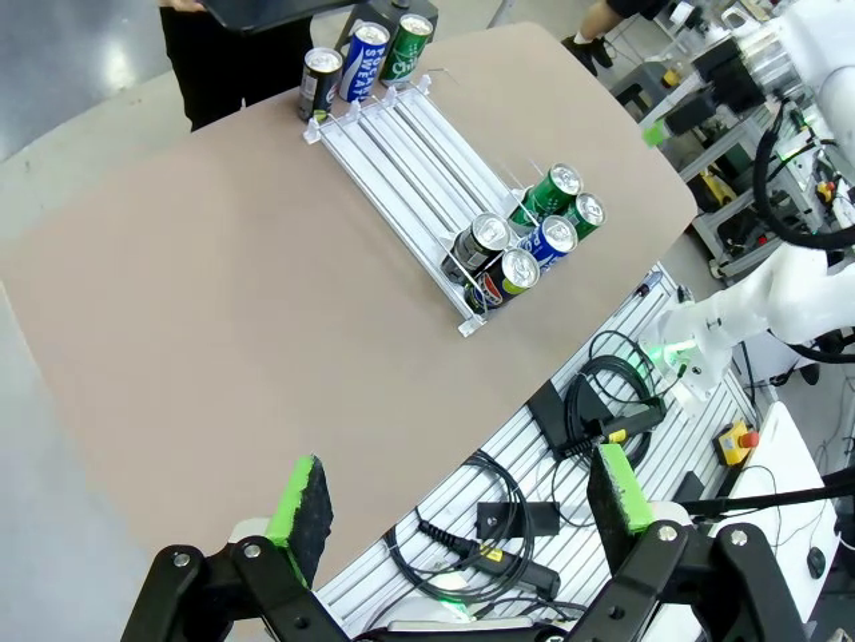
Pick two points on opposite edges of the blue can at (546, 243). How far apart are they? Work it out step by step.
Real size ≈ 6.2 cm
Edges: (533, 255), (570, 224)
Size in the image = sqrt((570 - 533)^2 + (255 - 224)^2) = 48 px
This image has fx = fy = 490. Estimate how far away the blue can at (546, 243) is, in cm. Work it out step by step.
Distance from the camera = focal length * real size / size in the image = 490 * 6.2 / 48 = 63.3 cm
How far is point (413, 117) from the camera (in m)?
0.739
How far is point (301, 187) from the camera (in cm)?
64.2
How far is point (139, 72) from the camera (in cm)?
155.5
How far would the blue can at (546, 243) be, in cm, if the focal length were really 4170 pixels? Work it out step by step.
Distance from the camera = focal length * real size / size in the image = 4170 * 6.2 / 48 = 538.6 cm
